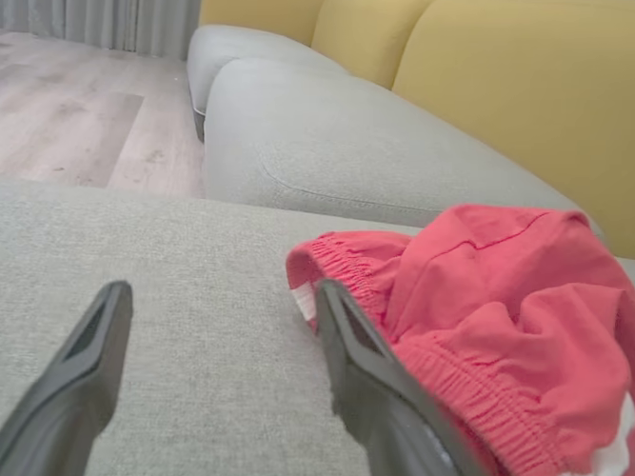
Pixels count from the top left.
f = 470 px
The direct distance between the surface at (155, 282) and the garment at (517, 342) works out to 18.5 centimeters.
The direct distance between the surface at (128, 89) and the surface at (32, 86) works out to 45.2 centimeters.
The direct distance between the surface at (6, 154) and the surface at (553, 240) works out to 142.7 centimeters.
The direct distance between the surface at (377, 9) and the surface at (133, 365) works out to 192.3 centimeters.
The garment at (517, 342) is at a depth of 18.6 centimeters.
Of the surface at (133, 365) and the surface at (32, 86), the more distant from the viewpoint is the surface at (32, 86).
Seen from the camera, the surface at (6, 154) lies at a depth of 122.0 centimeters.
